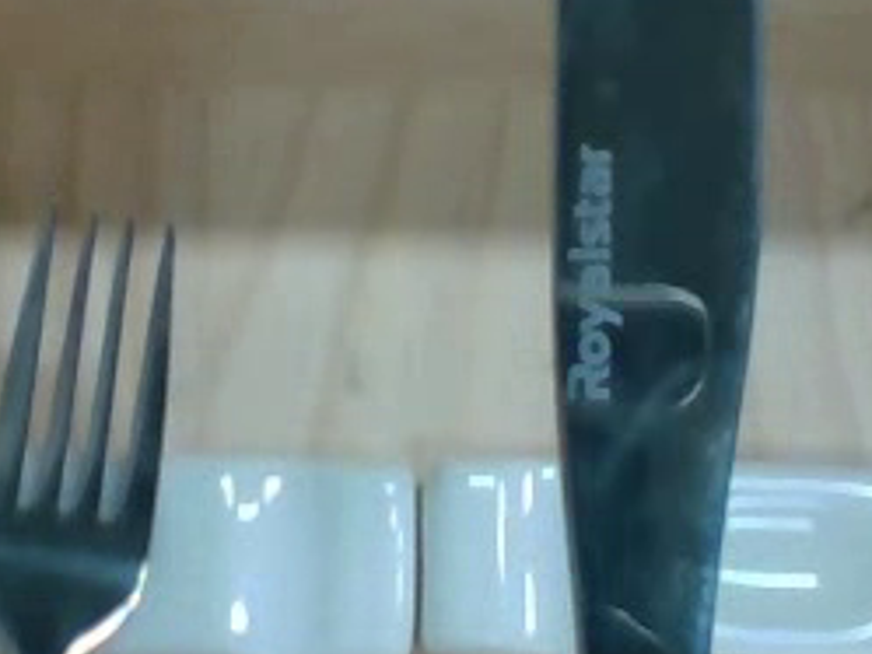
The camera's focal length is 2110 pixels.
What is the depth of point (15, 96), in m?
0.369
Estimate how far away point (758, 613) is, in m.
0.341
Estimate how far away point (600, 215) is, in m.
0.171
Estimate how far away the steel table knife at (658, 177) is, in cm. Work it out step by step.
Physical size: about 1.6 cm
Edges: (558, 177), (758, 178)
Size in pixels = sqrt((758 - 558)^2 + (178 - 177)^2) = 200 px
Distance = focal length * physical size / size in pixels = 2110 * 1.6 / 200 = 16.9 cm
